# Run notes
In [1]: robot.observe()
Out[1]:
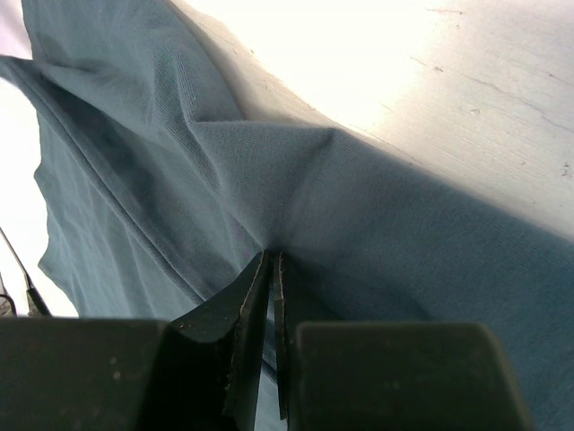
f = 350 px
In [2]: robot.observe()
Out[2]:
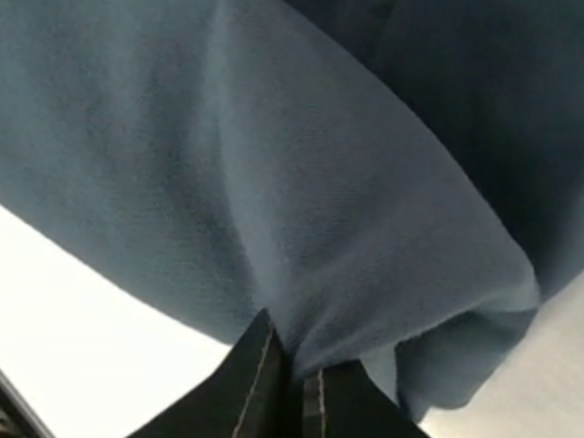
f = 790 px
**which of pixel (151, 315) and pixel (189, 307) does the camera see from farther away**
pixel (151, 315)

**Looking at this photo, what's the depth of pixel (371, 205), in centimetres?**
13.5

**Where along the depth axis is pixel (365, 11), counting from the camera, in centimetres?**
23.5

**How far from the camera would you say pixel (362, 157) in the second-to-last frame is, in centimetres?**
10.3

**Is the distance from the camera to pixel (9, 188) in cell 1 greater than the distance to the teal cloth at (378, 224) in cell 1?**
yes

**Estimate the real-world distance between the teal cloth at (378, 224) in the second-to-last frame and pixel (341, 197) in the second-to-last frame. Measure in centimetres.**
1.4

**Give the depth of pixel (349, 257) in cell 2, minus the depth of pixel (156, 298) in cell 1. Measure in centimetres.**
-8.3

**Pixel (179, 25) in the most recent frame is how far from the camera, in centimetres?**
16.1

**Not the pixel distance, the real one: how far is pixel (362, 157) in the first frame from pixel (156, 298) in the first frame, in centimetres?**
16.3

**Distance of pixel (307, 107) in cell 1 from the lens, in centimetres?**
11.9

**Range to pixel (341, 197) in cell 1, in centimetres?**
11.0

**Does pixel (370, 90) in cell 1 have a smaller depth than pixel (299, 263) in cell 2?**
yes

